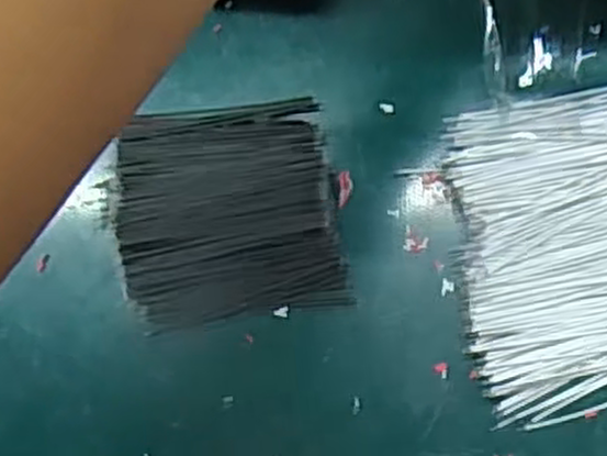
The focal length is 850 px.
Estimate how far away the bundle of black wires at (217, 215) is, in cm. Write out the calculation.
Edge pixels: (111, 227), (337, 198)
Actual span: about 9.0 cm
Span in pixels = sqrt((337 - 111)^2 + (227 - 198)^2) = 228 px
Distance from the camera = focal length * actual span / span in pixels = 850 * 9.0 / 228 = 33.6 cm
